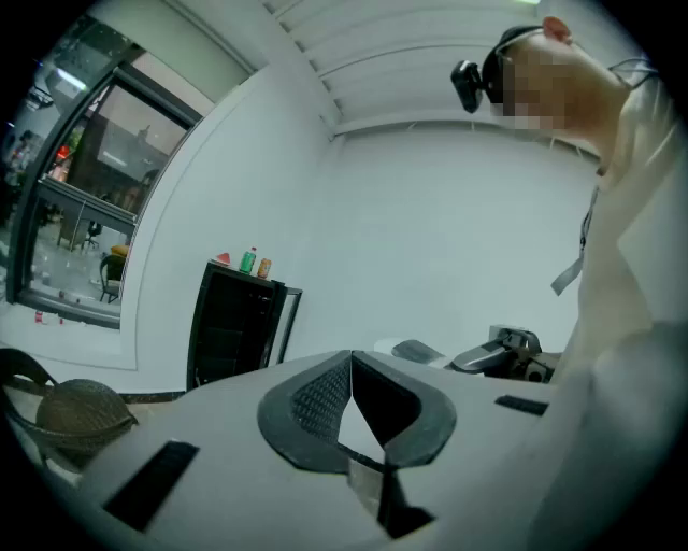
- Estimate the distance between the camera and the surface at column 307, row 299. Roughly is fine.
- That's 45 inches.
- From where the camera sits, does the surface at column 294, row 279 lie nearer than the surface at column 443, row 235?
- no
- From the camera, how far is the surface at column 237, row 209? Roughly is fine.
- Around 34 inches.
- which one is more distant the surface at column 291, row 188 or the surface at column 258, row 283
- The surface at column 291, row 188 is the more distant one.
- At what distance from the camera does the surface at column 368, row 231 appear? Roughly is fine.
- Estimated at 43 inches.
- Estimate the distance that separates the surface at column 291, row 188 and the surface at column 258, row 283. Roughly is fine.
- About 34 inches.
